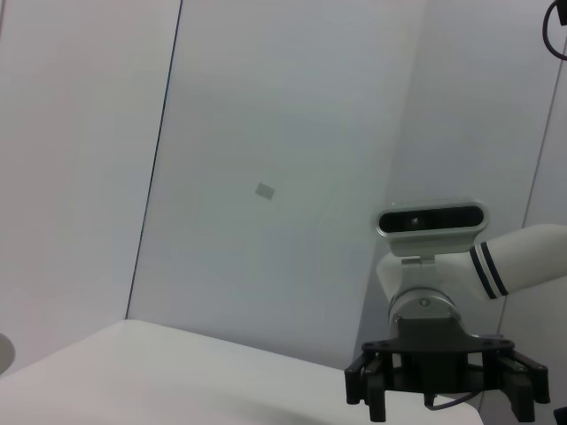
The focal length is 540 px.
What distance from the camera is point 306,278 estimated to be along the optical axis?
2.696ft

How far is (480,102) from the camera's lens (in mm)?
778

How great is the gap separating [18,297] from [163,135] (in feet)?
1.082

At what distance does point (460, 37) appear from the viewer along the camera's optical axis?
2.526 ft

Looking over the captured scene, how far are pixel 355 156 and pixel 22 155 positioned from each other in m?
0.450

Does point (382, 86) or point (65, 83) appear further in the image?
point (382, 86)

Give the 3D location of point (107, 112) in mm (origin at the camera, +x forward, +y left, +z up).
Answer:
(667, 209, 127)

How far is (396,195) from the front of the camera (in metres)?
0.798

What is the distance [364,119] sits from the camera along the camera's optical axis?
790 mm

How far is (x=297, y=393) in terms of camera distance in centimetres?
69.5

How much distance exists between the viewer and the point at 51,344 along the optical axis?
2.193 ft

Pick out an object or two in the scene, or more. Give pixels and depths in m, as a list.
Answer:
- pale wall [292, 177]: 0.808 m

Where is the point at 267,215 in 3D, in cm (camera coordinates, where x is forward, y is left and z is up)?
(81.7, 1.5, -0.1)

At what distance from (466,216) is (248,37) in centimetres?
48.0

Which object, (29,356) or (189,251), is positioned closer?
(29,356)

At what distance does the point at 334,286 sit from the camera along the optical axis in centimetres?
81.9

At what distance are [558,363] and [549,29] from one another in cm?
48.8
